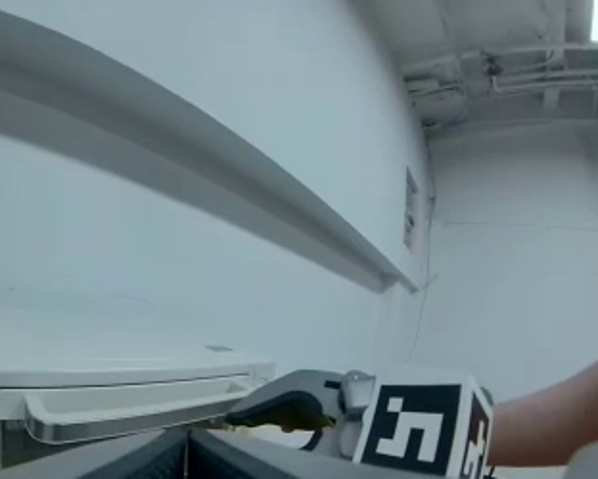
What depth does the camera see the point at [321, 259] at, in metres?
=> 1.449 m.
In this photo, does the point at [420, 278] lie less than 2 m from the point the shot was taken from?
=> No.
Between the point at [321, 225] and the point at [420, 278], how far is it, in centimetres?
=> 187.6 cm.
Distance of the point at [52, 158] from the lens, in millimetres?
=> 454 mm.
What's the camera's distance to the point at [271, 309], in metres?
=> 1.096 m.
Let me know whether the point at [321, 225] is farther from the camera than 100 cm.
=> Yes.
